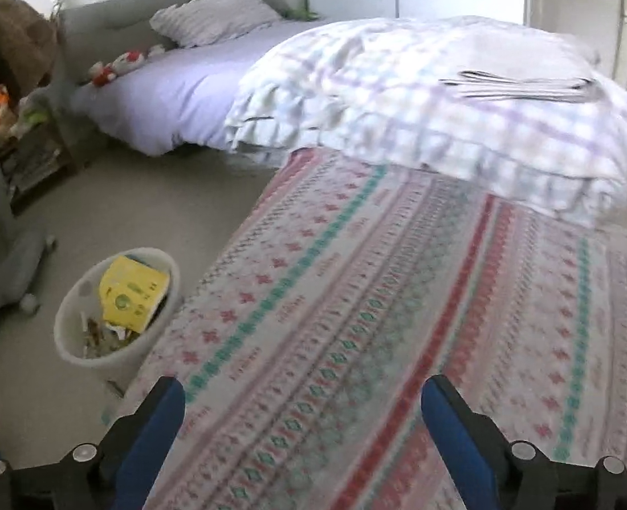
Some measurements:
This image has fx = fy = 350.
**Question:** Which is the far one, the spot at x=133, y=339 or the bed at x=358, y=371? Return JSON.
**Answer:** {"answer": "spot at x=133, y=339"}

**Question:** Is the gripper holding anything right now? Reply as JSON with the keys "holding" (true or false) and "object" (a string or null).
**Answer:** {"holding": false, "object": null}

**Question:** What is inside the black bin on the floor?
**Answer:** The bin is white; it holds a yellow packet and other rubbish.

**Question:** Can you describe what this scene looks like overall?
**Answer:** This is a bedroom with a patterned, striped cover in the foreground and a lilac bed with a pillow behind it. A checked, ruffled cover with folded fabric on top is at the upper right. A white bin with rubbish in it stands on the carpet to the left.

